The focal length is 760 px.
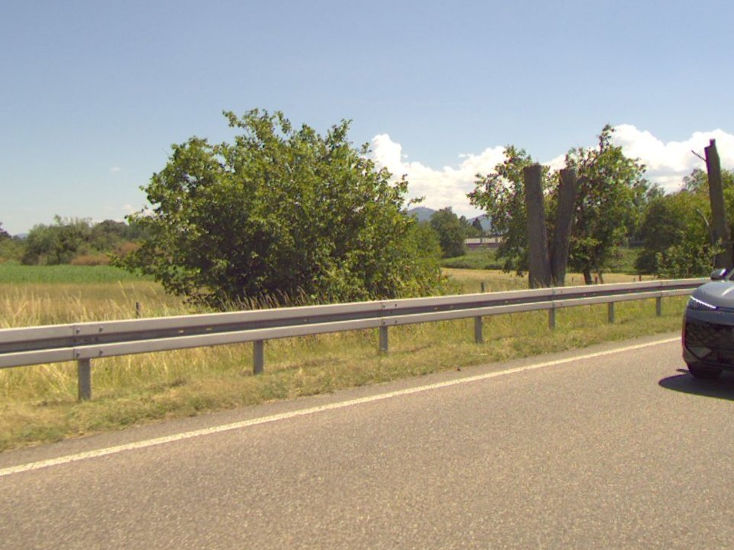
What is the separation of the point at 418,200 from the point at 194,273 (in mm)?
7821

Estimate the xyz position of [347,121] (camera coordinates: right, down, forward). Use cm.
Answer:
(-40, -297, 1523)

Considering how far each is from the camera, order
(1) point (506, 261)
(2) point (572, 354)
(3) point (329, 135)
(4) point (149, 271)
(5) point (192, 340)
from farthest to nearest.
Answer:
(1) point (506, 261), (3) point (329, 135), (4) point (149, 271), (2) point (572, 354), (5) point (192, 340)

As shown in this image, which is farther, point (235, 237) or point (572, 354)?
point (235, 237)

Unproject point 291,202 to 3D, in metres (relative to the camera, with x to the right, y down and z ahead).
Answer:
(-1.42, -1.29, 13.91)

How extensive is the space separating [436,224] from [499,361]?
10.1m

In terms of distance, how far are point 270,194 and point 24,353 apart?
8.08 meters

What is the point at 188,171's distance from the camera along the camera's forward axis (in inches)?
518

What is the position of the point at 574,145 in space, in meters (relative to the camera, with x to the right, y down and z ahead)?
(11.50, -7.00, 44.20)

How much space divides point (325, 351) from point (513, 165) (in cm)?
3560

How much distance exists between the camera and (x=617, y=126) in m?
43.7

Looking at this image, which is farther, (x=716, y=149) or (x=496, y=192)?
(x=496, y=192)

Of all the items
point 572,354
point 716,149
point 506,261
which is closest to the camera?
point 572,354

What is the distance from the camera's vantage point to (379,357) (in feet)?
29.3

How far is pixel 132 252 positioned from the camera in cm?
1403

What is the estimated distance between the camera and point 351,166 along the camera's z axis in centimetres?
1420

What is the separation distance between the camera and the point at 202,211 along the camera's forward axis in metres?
13.0

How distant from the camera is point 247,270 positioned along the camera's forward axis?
1482cm

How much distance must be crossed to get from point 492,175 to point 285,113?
103 feet

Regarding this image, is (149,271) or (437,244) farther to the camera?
(437,244)

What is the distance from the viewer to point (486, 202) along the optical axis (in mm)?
48604

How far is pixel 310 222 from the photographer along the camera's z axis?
44.3 ft

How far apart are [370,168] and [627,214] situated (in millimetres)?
32296
